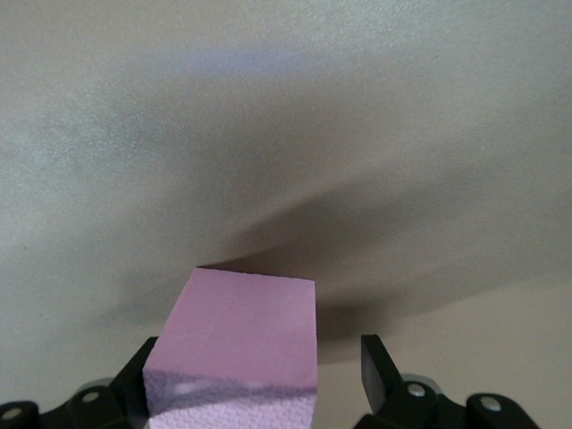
gap between jaw tips and the pink block?
Options: 3.3 centimeters | 6.6 centimeters | 4.7 centimeters | 9.2 centimeters
4.7 centimeters

